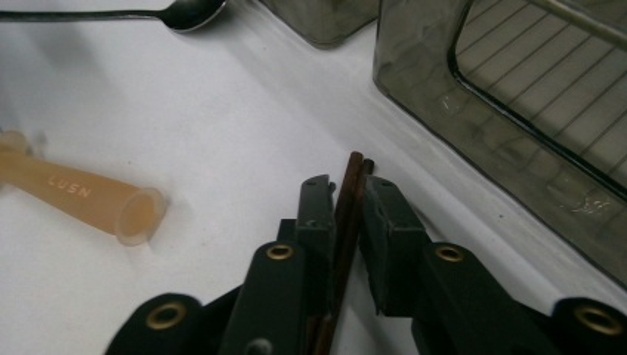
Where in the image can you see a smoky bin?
(516,111)

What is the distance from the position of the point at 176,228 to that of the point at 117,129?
59mm

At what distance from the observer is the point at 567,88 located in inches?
3.83

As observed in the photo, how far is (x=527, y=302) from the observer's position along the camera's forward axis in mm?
98

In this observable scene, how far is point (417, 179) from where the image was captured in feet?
0.39

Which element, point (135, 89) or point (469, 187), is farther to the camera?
point (135, 89)

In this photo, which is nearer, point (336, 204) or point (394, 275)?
point (394, 275)

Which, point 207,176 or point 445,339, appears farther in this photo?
point 207,176

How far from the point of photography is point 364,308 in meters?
0.10

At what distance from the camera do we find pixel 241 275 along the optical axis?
0.11m

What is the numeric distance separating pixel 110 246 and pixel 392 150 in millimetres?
112

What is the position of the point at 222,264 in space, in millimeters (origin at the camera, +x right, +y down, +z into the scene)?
(-31, 30, 112)

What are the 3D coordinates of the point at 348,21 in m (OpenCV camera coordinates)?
(0.016, -0.071, 0.144)

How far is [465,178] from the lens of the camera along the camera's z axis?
0.12 meters

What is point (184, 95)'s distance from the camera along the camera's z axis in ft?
0.48

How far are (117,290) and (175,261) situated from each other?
0.070ft

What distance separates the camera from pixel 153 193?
0.11 metres
